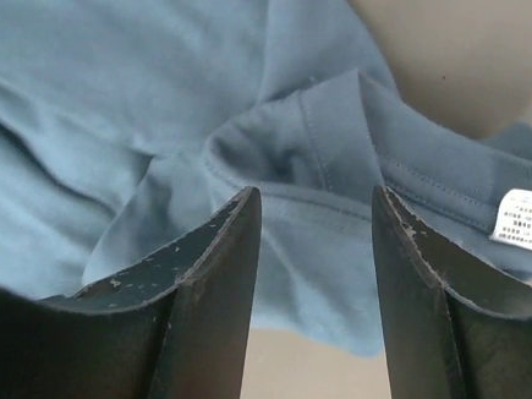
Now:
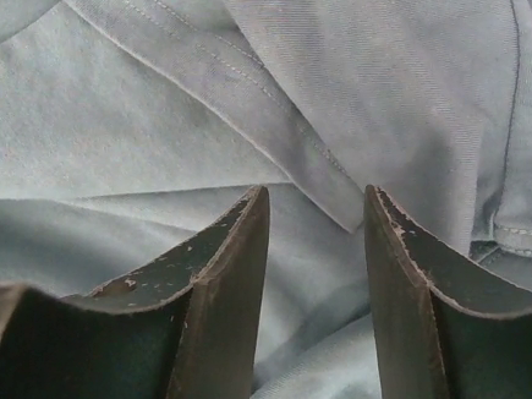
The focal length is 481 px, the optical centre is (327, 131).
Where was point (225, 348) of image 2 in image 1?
on the gripper
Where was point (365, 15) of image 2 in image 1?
out of view
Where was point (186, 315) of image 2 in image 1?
on the gripper
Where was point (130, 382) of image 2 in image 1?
on the gripper
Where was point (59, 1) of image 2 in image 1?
out of view
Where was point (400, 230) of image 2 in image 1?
on the gripper
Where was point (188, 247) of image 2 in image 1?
on the gripper
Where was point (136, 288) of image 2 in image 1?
on the gripper
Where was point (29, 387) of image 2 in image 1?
on the gripper
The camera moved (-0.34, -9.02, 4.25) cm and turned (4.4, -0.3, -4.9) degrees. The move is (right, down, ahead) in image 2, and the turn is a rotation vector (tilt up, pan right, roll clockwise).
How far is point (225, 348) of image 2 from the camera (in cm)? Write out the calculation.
In image 1: it moves with the camera, so can't triangulate
Estimated depth ~ 8.0 cm
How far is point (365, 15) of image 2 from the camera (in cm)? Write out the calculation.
In image 1: out of view, so can't triangulate
Estimated depth ~ 16.4 cm
